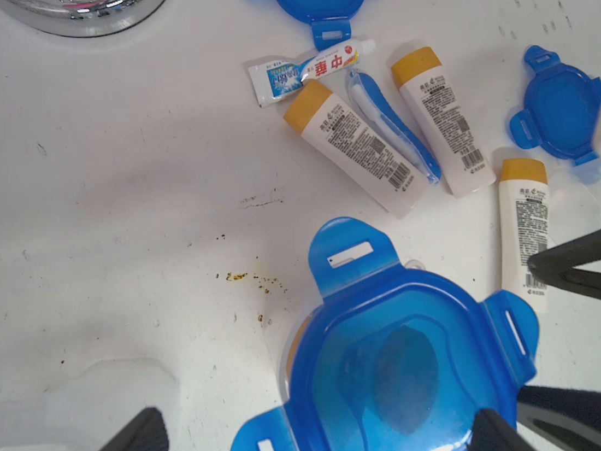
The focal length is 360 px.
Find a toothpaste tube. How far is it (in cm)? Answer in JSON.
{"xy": [278, 76], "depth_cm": 28.7}
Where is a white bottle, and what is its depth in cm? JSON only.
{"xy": [428, 93], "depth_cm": 29.9}
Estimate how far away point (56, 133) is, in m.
0.259
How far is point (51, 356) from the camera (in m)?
0.237
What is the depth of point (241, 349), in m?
0.261
